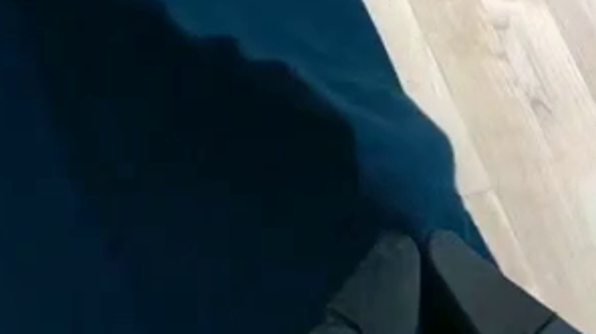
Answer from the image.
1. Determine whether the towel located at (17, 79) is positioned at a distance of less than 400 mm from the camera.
Yes.
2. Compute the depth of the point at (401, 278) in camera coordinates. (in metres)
0.083 m.
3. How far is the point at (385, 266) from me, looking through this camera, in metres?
0.087 m.
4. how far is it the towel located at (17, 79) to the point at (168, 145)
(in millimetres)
63 mm.
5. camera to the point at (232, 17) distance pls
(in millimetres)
291 mm.
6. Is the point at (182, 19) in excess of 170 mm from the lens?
Yes.
